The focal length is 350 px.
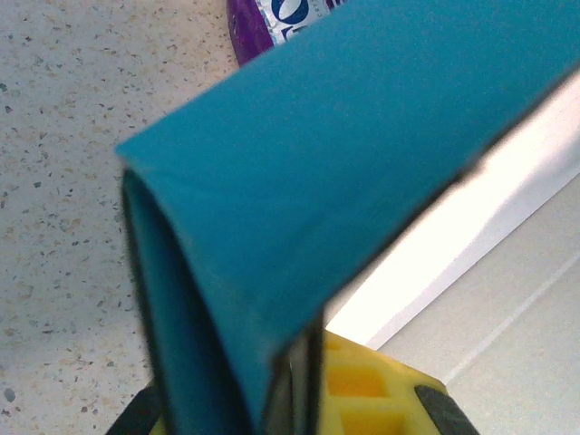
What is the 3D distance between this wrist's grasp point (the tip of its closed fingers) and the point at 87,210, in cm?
13.2

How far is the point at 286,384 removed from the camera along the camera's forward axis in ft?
0.208

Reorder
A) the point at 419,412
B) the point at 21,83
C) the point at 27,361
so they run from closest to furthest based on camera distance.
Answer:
the point at 419,412
the point at 27,361
the point at 21,83

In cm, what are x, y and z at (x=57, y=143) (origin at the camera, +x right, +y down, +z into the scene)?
(-11.5, -3.6, 17.3)

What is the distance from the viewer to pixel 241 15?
0.196m

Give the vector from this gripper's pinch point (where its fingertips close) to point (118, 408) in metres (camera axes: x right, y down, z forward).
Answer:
(-0.078, 0.052, 0.064)

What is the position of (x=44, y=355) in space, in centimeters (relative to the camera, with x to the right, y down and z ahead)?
(-10.7, 6.1, 15.2)

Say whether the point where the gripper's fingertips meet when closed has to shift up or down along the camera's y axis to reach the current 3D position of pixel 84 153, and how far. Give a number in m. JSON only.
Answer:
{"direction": "up", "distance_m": 0.066}

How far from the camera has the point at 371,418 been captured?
0.057 m

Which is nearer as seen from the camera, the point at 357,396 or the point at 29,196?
the point at 357,396

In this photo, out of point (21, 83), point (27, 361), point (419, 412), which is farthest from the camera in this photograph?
point (21, 83)

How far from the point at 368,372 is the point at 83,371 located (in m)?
0.143

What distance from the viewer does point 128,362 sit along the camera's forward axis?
0.162 m

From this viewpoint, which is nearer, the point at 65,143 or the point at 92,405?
the point at 92,405

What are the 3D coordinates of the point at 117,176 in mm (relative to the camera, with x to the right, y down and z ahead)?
(-88, -21, 179)

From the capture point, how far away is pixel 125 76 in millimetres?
191

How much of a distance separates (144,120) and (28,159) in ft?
0.188

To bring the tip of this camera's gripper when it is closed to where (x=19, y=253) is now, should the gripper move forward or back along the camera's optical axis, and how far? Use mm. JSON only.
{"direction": "forward", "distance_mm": 65}

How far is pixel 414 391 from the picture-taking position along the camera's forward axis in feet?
0.197

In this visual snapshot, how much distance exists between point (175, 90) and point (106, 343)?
0.447ft

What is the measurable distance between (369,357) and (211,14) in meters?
0.221

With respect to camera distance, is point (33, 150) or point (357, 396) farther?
point (33, 150)

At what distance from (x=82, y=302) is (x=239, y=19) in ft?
0.555

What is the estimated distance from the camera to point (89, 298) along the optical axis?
0.163 m

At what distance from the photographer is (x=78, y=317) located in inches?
6.28

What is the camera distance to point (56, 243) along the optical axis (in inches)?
6.43

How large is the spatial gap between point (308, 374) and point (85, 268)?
0.141 metres
